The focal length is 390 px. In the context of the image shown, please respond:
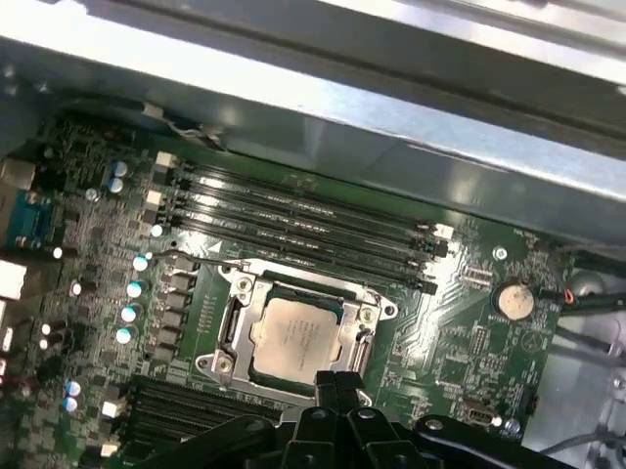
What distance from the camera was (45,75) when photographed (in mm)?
146

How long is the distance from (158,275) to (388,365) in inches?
5.55

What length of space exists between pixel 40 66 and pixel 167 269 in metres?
0.114

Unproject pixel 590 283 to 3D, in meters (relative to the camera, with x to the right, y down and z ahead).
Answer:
(0.171, 0.027, 0.235)

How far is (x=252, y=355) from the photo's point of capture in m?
0.215

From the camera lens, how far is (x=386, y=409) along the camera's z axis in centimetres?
22.3

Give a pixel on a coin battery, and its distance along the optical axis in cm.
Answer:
(510, 299), 21.5 cm

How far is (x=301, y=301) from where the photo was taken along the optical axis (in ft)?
0.707

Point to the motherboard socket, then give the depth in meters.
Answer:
(226, 323), 0.215 meters

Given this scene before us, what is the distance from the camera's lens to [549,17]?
0.238 meters

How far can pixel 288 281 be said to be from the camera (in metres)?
0.216

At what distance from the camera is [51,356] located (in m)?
0.218

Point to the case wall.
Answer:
(324, 107)

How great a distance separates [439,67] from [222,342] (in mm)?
188

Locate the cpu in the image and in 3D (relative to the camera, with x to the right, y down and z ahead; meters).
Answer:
[297, 337], at (-0.007, 0.053, 0.212)

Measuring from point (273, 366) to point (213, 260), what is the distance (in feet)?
0.222

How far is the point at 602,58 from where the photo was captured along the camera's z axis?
23.9cm

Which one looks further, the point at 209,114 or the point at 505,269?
the point at 505,269

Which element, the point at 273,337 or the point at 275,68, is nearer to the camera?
the point at 275,68

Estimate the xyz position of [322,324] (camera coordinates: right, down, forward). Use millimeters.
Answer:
(6, 46, 212)
